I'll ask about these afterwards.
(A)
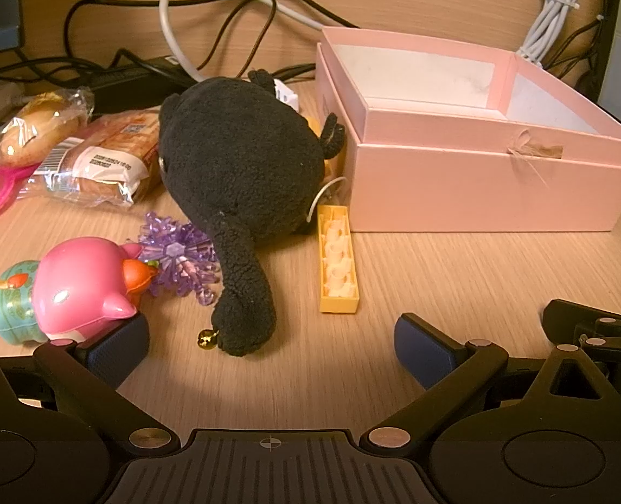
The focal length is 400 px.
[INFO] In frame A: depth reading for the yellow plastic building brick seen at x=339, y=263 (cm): 17.8
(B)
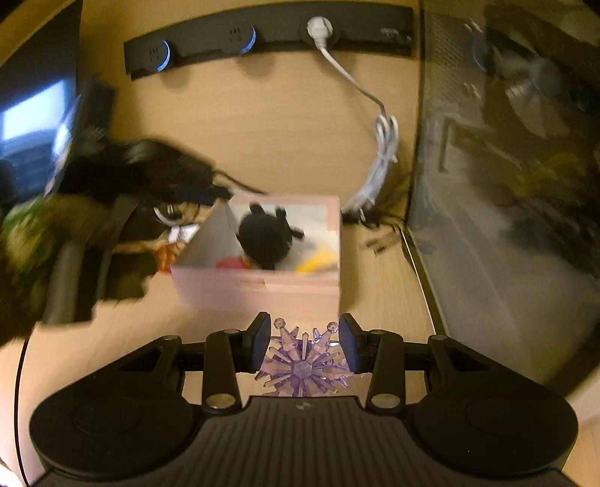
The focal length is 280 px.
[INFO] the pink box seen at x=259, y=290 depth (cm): 30.6
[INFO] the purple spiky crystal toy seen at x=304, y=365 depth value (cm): 12.3
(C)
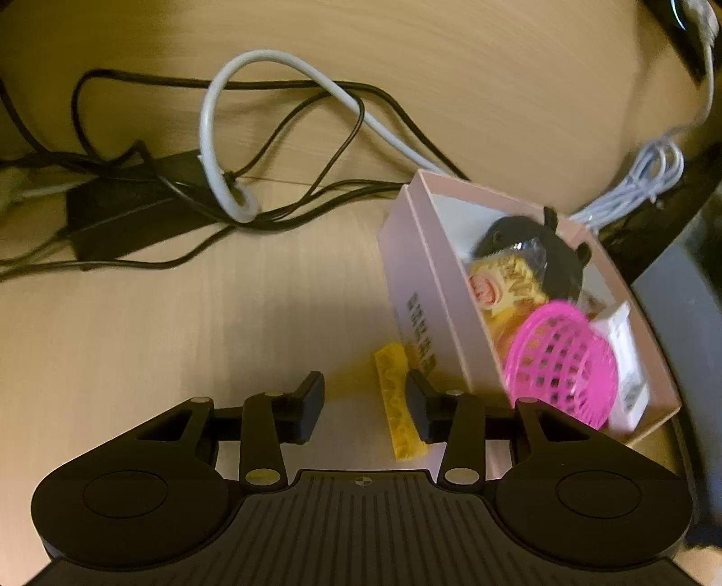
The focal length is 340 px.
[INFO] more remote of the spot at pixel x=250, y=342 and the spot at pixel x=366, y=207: spot at pixel x=366, y=207
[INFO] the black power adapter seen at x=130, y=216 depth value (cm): 15.8
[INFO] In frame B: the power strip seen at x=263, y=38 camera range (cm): 31.6
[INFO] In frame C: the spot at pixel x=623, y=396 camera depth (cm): 15.0
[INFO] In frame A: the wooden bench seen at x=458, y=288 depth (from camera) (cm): 18.9
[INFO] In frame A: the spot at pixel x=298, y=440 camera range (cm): 6.3
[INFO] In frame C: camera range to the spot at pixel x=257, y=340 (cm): 17.2
